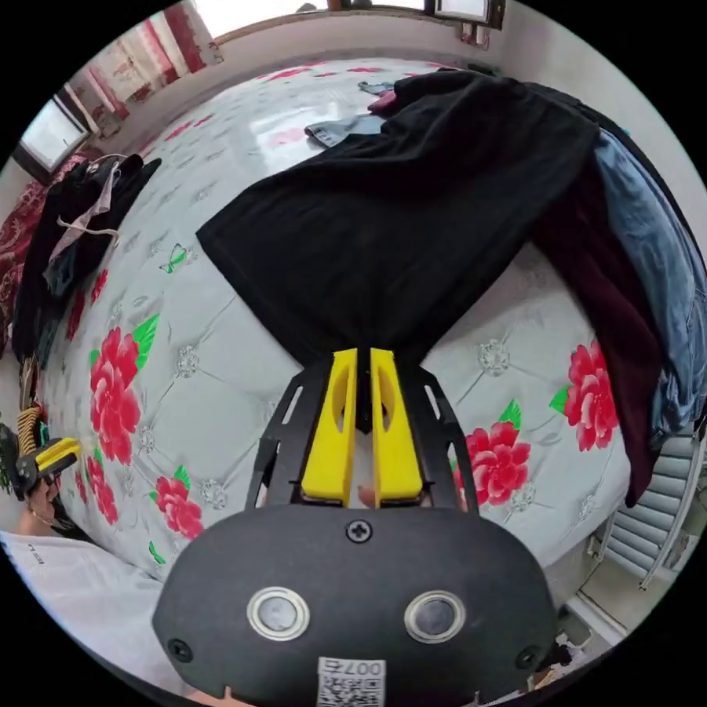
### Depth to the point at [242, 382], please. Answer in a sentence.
The point at [242, 382] sits 20.0 centimeters from the camera.

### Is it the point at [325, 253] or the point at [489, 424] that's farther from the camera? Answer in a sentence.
Of the point at [325, 253] and the point at [489, 424], the more remote from the camera is the point at [325, 253].

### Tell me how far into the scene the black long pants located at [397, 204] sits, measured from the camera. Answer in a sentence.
The distance from the camera to the black long pants located at [397, 204] comes out to 21.9 centimeters.

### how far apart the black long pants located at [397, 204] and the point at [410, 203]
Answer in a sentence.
The distance separating the black long pants located at [397, 204] and the point at [410, 203] is roughly 1.6 centimeters.

